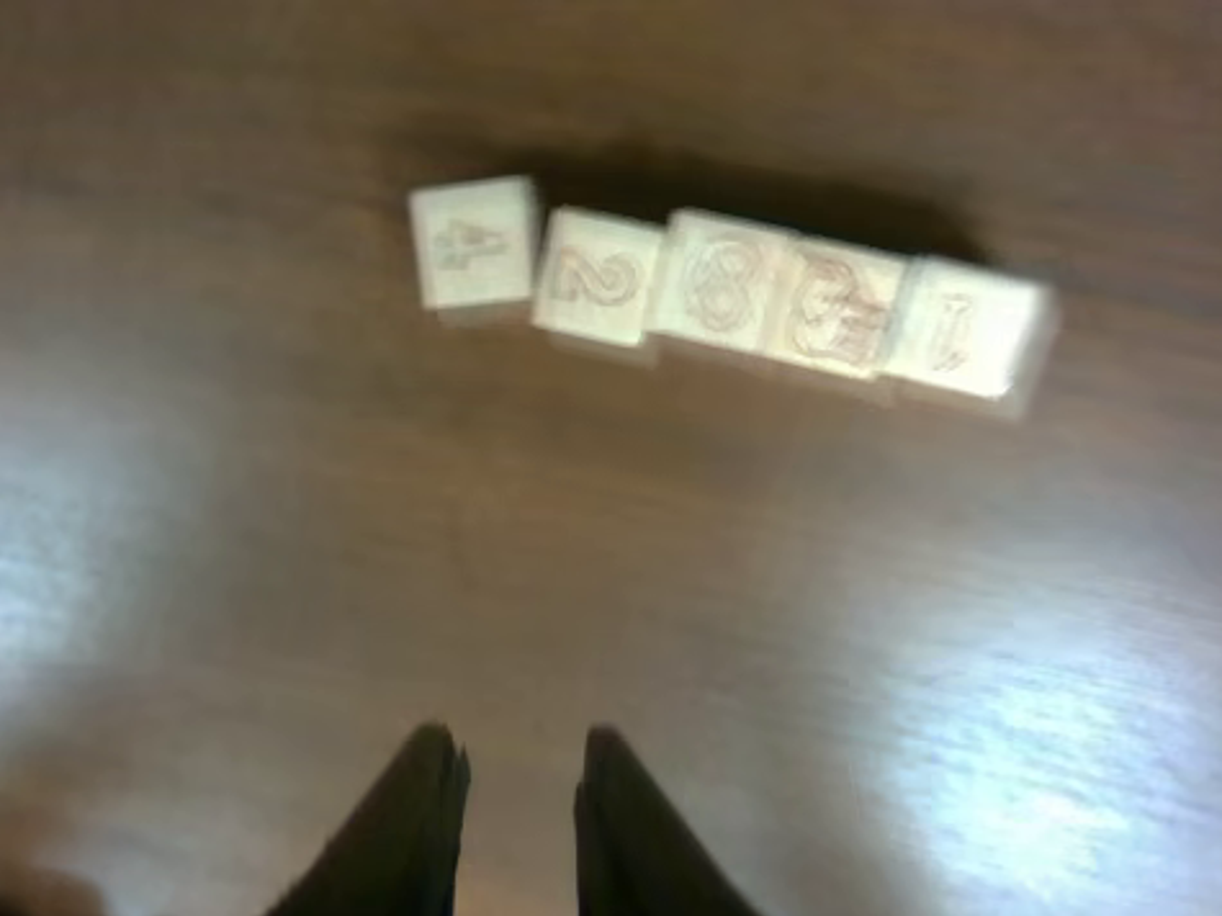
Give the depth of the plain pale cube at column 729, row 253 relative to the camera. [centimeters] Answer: 20.8 cm or so.
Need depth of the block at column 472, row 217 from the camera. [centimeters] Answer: The block at column 472, row 217 sits about 21.5 cm away.
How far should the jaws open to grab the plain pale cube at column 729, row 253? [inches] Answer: My estimate is 1.1 in.
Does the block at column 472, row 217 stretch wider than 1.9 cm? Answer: Yes
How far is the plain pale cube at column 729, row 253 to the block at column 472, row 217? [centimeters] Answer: Somewhere around 6.6 cm.
